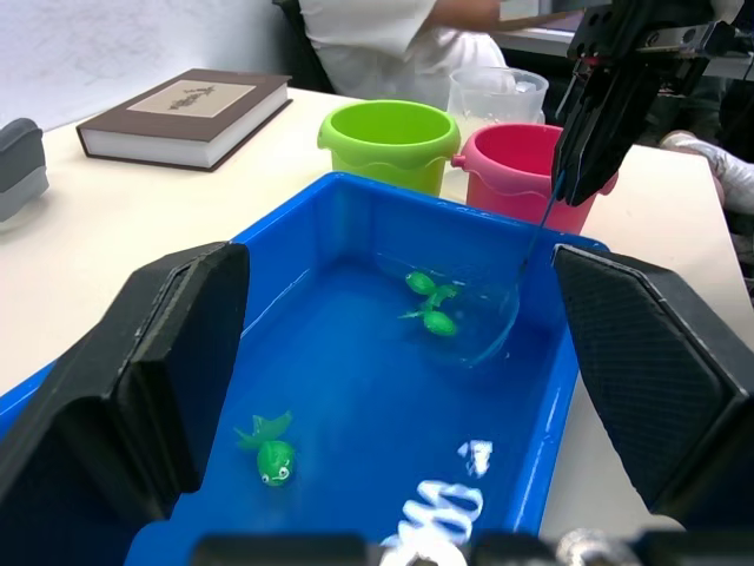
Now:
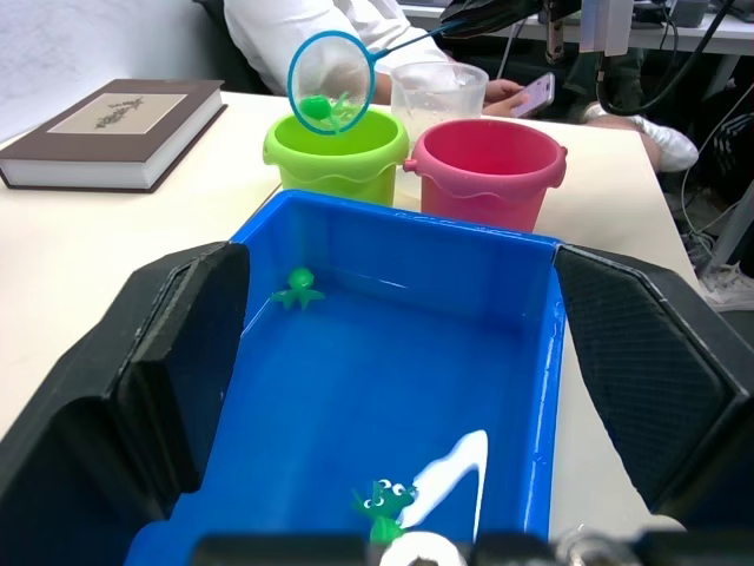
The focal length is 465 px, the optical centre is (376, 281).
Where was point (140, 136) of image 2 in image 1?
[208, 119]
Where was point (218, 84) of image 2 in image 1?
[286, 79]
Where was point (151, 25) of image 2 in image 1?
[231, 22]
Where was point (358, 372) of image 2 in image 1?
[383, 352]
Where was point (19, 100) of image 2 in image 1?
[106, 81]
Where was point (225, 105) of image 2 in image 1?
[290, 100]
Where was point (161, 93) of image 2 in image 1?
[232, 83]
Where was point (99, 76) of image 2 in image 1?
[179, 64]
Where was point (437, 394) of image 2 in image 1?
[458, 383]
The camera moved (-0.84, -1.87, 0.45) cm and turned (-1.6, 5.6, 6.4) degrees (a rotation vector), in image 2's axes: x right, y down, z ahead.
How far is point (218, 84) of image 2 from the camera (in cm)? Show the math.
In image 1: (286, 79)
Lens distortion: small
Corrected for the turn = (286, 79) rotated by (1.6, -5.6, -6.4) degrees = (213, 72)
Disparity in y = 72 - 84 = -12 px
Pixels from centre = 72 - 281 = -209 px
Depth = (focal length * move down - pixels from centre * move ahead) / disparity = (465 * (-1.87) - (-209) * 0.45) / (-12) = (-869.55 - (-94.05)) / (-12) = -775.5 / (-12) = 64.6 cm
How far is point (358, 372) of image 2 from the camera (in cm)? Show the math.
In image 1: (383, 352)
Lens distortion: small
Corrected for the turn = (383, 352) rotated by (1.6, -5.6, -6.4) degrees = (345, 340)
Disparity in y = 340 - 372 = -32 px
Pixels from centre = 340 - 281 = 59 px
Depth = (focal length * move down - pixels from centre * move ahead) / disparity = (465 * (-1.87) - 59 * 0.45) / (-32) = (-869.55 - 26.55) / (-32) = -896.1 / (-32) = 28.0 cm
